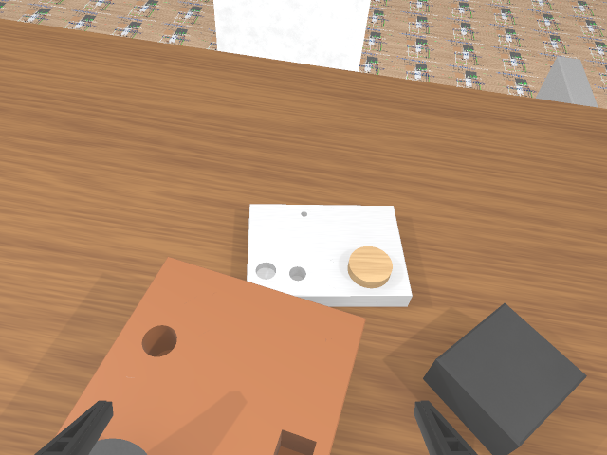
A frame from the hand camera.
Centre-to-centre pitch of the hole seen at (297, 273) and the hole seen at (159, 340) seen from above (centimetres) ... 10
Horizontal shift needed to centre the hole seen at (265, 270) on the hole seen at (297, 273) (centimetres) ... 2
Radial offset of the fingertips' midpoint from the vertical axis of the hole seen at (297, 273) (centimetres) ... 12
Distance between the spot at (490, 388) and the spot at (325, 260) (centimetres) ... 12
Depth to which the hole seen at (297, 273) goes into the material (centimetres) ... 1
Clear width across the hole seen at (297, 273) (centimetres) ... 1
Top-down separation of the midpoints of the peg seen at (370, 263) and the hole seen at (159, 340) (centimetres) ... 13
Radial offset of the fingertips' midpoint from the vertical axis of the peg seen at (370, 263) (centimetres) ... 14
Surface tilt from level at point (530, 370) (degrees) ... 0
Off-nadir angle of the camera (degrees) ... 39
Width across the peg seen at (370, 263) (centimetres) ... 3
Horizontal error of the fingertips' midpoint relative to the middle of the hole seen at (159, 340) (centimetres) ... 7
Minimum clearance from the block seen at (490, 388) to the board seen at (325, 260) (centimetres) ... 4
